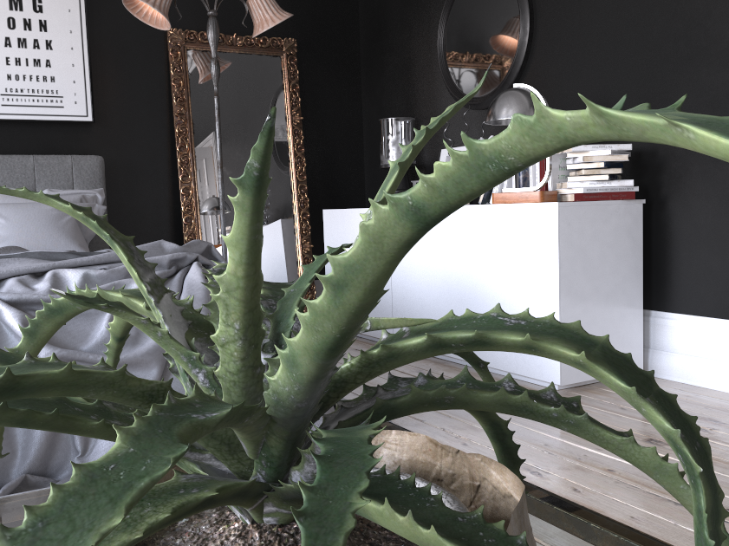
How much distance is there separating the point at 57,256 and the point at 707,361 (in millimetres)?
2944

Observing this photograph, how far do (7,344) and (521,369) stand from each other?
2.30 meters

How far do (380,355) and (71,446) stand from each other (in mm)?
2484

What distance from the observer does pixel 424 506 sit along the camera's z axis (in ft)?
0.89

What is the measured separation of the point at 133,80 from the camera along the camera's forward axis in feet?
17.6

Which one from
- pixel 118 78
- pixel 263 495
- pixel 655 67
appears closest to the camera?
pixel 263 495

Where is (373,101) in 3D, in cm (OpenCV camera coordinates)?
(7, -136, 609)

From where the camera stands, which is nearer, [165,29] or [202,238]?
[165,29]

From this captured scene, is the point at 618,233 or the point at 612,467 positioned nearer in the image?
the point at 612,467

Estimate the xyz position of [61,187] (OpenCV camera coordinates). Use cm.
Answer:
(-197, -55, 501)

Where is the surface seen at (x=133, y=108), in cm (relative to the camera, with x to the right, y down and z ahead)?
(-161, -114, 537)

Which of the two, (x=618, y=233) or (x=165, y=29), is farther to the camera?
(x=165, y=29)

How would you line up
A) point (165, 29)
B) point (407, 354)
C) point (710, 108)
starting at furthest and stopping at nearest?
point (165, 29), point (710, 108), point (407, 354)

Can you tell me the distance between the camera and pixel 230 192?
18.4ft

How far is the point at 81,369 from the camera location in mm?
274

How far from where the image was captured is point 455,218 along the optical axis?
413cm

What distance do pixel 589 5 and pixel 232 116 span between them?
2.68 metres

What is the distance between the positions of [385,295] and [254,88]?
1994mm

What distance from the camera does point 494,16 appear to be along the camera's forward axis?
469 cm

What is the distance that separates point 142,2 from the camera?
480cm

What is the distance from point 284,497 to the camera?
33 centimetres

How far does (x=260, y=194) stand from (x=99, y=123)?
17.7ft

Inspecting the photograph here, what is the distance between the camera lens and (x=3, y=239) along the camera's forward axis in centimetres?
430
